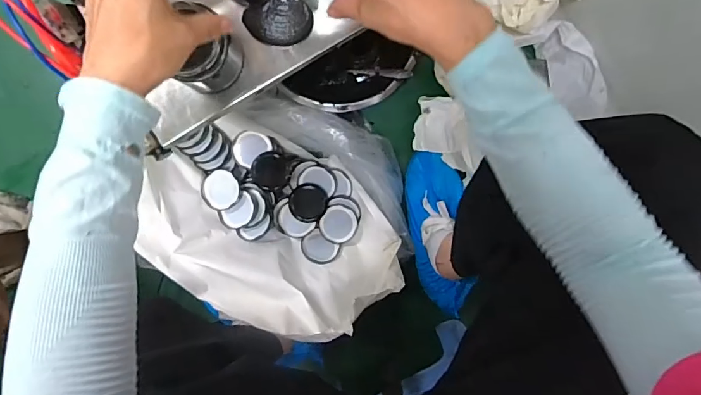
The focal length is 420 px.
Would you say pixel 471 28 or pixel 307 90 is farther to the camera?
pixel 307 90

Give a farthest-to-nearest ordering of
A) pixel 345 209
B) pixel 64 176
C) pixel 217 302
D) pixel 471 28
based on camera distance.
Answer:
pixel 345 209 → pixel 217 302 → pixel 471 28 → pixel 64 176

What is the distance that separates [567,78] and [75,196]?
729mm

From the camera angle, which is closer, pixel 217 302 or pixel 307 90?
pixel 217 302

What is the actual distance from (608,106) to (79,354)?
2.542ft

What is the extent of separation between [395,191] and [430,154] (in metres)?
0.08

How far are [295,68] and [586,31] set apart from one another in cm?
50.5

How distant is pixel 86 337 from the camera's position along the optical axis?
0.789 feet

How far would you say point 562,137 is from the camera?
0.942 ft

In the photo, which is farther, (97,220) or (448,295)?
(448,295)

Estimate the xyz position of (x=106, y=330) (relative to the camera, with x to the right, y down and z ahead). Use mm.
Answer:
(-145, 79, 251)

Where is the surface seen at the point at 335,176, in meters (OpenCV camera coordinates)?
(-0.025, -0.036, 0.712)

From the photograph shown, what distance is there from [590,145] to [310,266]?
476 mm

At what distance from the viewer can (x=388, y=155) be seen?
2.232 feet

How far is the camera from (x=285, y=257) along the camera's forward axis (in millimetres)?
673

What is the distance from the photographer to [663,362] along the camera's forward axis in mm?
239

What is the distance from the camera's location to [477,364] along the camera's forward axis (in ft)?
1.47

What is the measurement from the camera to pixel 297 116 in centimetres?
64.7

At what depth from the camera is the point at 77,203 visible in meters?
0.24

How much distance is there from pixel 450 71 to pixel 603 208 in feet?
0.44

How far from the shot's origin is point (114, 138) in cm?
25.2

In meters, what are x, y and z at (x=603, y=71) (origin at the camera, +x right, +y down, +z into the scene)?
(0.401, -0.200, 0.669)

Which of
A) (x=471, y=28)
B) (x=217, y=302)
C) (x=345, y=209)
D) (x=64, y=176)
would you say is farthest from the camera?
(x=345, y=209)
